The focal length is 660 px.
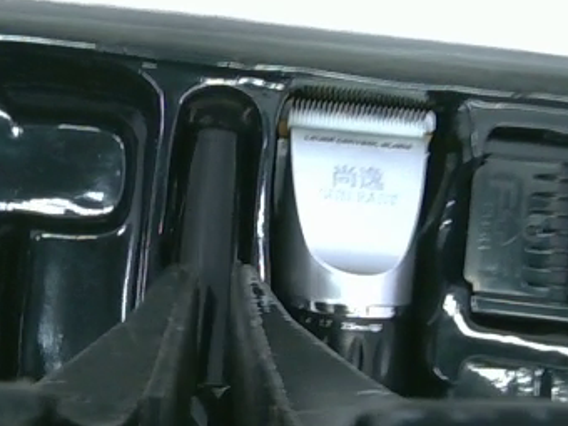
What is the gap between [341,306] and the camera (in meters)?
0.176

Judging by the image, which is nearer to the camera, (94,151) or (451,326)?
(451,326)

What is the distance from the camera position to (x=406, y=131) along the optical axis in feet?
0.617

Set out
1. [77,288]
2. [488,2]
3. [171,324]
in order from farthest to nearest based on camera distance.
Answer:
1. [77,288]
2. [488,2]
3. [171,324]

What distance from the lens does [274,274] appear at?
18.1 centimetres

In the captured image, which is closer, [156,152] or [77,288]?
[156,152]

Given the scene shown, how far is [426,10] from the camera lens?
0.166 m

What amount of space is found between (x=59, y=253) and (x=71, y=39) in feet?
0.219

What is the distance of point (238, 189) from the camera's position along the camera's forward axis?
0.171 meters

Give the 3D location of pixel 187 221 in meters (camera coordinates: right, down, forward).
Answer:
(-0.024, 0.002, 0.164)

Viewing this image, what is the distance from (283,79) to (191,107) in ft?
0.082

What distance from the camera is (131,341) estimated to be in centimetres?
9.5

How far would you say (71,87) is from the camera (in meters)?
0.185

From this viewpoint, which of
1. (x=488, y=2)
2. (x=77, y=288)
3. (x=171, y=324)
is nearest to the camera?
(x=171, y=324)

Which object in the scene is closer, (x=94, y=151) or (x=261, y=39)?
(x=261, y=39)

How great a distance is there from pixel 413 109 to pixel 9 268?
12.8 cm

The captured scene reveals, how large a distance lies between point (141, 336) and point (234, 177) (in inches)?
3.08

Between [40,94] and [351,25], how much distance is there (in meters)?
0.094

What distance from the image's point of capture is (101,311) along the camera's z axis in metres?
0.196

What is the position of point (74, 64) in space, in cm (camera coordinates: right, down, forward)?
(-5.6, -3.9, 16.9)

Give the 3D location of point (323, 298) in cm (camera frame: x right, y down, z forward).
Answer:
(1.0, 2.2, 17.6)

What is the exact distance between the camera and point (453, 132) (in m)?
0.184
